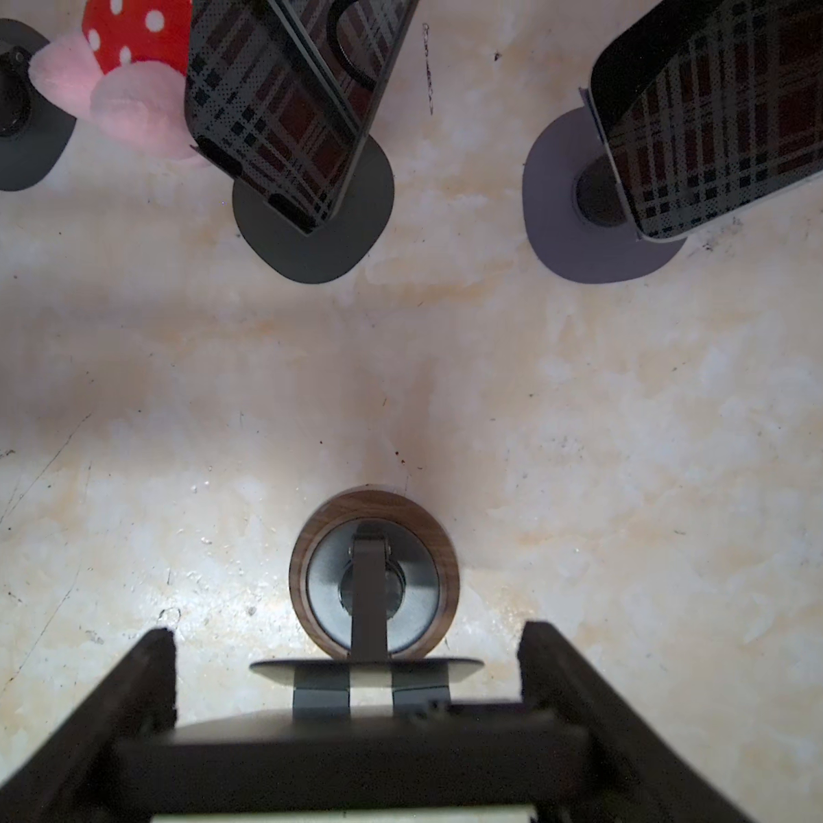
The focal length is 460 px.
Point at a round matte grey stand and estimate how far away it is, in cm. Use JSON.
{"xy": [588, 252], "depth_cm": 23.3}
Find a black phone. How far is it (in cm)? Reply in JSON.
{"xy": [291, 64], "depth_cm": 15.1}
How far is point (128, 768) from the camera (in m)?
0.062
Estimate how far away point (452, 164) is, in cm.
23.8
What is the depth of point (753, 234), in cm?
22.6
